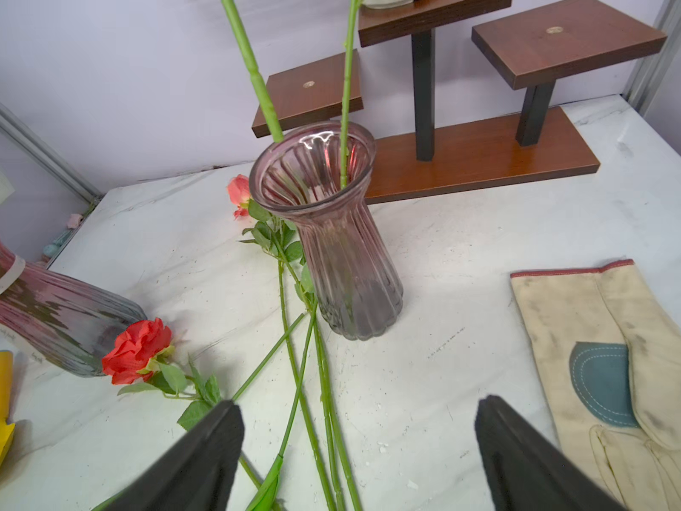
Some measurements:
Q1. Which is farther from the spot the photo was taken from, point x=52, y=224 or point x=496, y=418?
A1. Point x=52, y=224.

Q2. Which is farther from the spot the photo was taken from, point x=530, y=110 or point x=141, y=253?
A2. Point x=141, y=253.

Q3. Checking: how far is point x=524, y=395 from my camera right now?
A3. Approx. 27.2 centimeters.

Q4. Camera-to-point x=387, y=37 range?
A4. Approx. 29.1 centimeters.

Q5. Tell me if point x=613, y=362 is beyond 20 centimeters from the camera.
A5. Yes.

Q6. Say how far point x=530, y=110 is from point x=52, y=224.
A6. Approx. 100.9 centimeters.

